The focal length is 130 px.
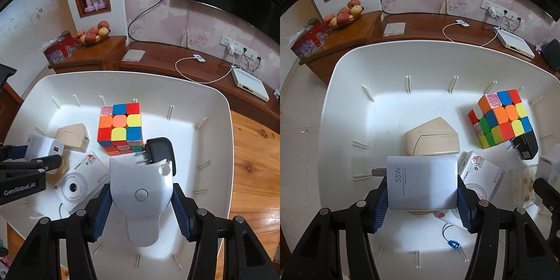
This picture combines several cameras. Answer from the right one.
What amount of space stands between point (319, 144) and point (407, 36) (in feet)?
2.50

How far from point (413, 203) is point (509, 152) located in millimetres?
159

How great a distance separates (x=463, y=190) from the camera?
0.08m

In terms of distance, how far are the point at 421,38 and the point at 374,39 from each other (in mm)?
265

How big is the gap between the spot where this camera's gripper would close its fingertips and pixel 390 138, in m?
0.06

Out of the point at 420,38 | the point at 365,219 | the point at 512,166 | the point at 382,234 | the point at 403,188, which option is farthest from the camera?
the point at 420,38

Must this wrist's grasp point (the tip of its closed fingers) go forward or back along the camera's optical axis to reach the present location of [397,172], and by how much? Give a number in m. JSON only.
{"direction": "back", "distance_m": 0.044}

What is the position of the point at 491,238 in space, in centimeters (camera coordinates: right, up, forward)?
(3.2, -4.4, 4.1)

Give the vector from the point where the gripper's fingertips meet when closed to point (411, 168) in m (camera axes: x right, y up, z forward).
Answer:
(-0.007, 0.020, -0.043)

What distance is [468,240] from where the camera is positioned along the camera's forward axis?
0.440 feet

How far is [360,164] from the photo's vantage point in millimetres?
138

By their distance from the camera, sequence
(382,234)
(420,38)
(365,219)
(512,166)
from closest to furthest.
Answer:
1. (365,219)
2. (382,234)
3. (512,166)
4. (420,38)

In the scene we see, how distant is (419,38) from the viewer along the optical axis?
57.2 centimetres

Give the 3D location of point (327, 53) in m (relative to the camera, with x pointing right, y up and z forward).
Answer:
(-0.494, 0.468, 0.466)

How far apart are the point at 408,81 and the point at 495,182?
16.2cm

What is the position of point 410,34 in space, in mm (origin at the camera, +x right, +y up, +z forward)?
(-55, 593, 571)

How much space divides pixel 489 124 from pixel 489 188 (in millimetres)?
74

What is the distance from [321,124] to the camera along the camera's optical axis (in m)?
0.08

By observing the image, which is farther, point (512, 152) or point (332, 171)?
point (512, 152)

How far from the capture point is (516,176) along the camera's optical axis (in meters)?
0.14

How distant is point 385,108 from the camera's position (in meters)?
0.17

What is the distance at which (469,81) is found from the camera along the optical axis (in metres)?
0.15

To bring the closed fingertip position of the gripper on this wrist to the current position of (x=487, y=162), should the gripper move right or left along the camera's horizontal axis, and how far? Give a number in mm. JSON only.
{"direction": "right", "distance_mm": 78}

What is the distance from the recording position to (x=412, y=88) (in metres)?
0.17

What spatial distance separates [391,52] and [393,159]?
3.89 inches

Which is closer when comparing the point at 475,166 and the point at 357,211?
the point at 357,211

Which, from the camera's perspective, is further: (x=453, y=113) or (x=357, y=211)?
(x=453, y=113)
